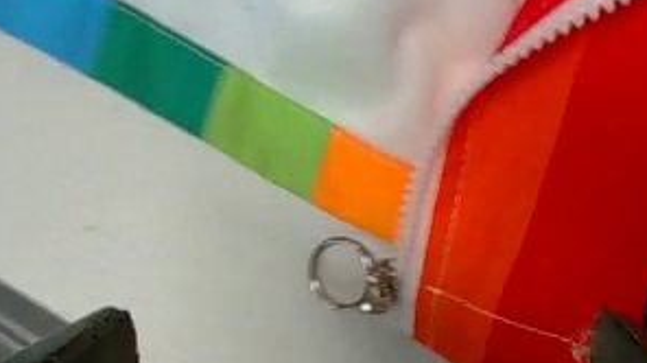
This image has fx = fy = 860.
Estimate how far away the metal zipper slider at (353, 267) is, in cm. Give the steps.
Actual size ≈ 2.1 cm
Endpoints: (353, 239), (353, 309)
Size in pixels = 309 − 239 = 70 px
Distance = focal length × actual size / size in pixels = 860 × 2.1 / 70 = 25.8 cm
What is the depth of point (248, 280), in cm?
25.6
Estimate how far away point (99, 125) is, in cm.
25.8
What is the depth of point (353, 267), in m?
0.242
